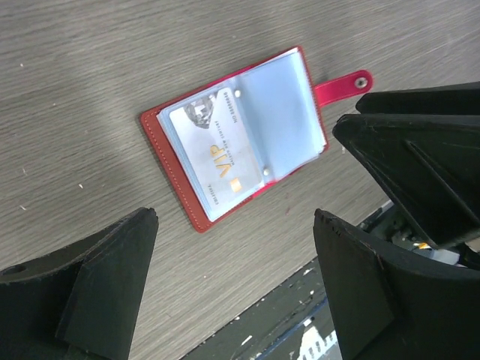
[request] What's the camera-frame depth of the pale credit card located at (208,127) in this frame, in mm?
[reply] 224mm
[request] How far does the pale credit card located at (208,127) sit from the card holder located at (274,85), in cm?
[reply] 7.0cm
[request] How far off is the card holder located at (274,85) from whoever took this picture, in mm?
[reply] 248mm
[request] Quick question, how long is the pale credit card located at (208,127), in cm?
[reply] 9.0cm
